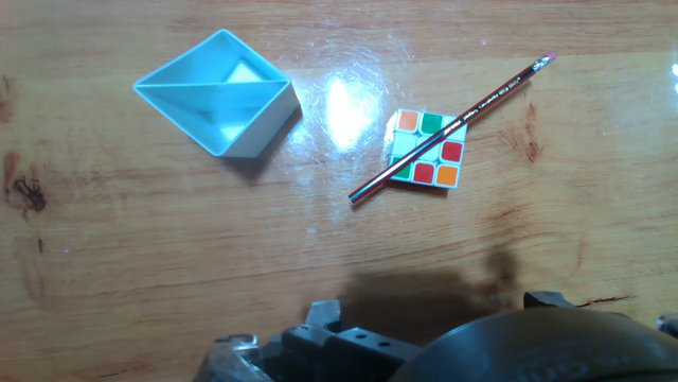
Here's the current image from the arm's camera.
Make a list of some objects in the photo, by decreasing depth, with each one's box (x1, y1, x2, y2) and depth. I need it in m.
1. rubik's cube: [388, 108, 467, 189], 0.370 m
2. light blue container: [133, 30, 300, 158], 0.343 m

